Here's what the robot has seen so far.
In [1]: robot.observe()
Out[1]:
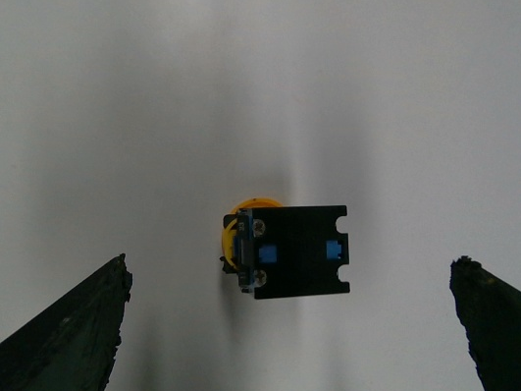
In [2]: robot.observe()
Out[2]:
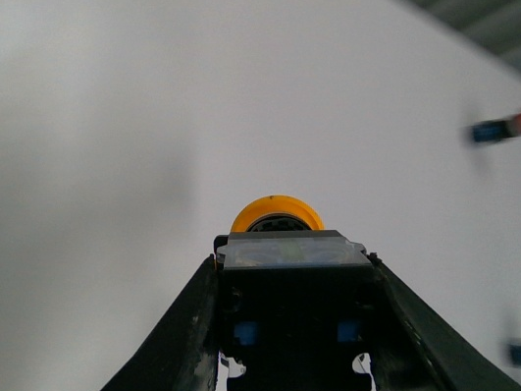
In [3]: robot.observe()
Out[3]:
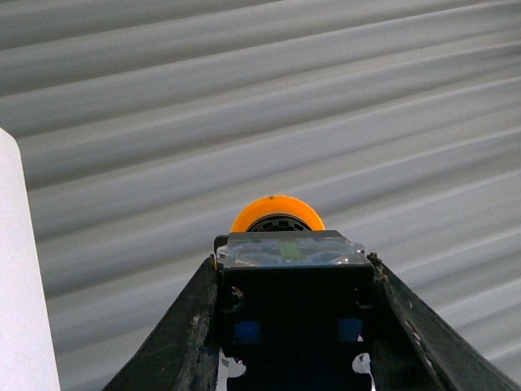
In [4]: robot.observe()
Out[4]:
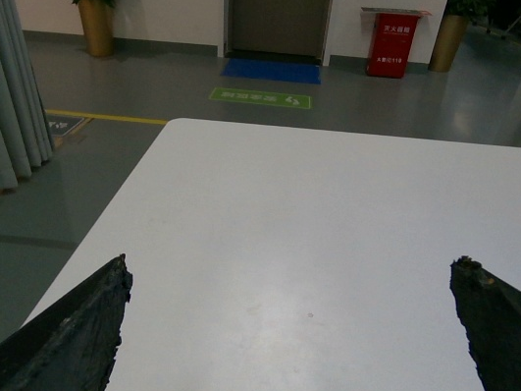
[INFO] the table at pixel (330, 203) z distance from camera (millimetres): 539
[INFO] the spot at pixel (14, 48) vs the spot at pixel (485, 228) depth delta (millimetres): 933
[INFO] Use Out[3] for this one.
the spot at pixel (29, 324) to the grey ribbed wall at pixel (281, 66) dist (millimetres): 873
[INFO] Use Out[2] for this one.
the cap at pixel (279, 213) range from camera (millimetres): 131
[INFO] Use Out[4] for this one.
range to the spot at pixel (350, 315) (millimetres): 366
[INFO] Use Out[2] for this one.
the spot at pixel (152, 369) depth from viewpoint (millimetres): 63
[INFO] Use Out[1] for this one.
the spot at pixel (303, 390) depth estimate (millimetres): 194
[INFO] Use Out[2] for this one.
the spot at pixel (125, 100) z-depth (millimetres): 233
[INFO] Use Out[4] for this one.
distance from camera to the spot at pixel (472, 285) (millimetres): 92
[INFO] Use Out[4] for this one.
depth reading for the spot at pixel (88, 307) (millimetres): 78
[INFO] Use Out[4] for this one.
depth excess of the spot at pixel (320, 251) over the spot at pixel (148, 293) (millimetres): 74
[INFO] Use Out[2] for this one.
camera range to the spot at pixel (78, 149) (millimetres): 210
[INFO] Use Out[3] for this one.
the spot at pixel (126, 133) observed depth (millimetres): 1000
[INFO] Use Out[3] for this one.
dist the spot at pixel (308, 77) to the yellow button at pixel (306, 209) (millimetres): 1027
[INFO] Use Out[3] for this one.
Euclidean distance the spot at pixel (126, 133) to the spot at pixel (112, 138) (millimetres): 37
